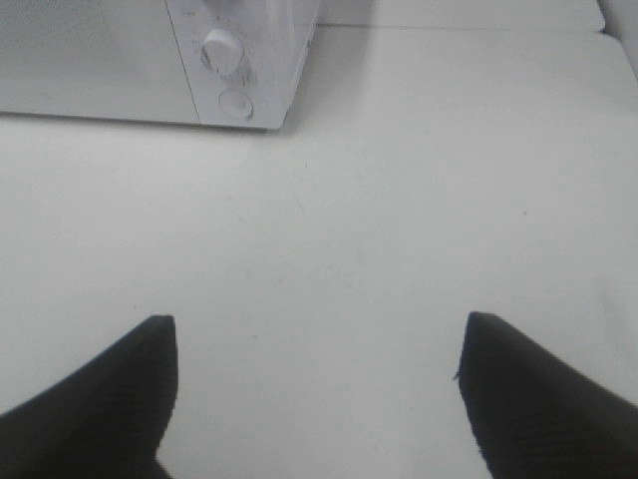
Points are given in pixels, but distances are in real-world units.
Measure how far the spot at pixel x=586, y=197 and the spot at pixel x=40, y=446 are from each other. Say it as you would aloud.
fifty-one centimetres
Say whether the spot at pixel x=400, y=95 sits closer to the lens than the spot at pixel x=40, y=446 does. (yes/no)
no
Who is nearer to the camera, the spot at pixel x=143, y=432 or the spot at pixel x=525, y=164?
the spot at pixel x=143, y=432
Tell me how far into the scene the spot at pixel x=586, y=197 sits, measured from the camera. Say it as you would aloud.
forty-eight centimetres
